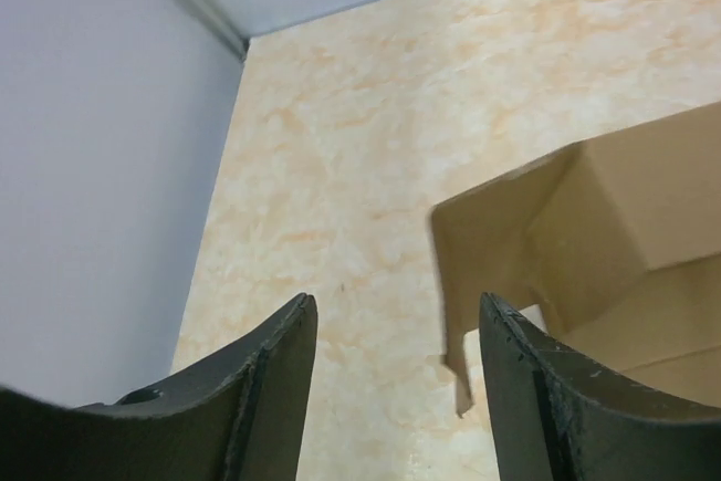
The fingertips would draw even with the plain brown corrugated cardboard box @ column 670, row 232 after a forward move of 0.03 m.
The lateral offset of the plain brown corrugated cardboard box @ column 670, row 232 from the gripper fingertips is 0.09 m to the right.
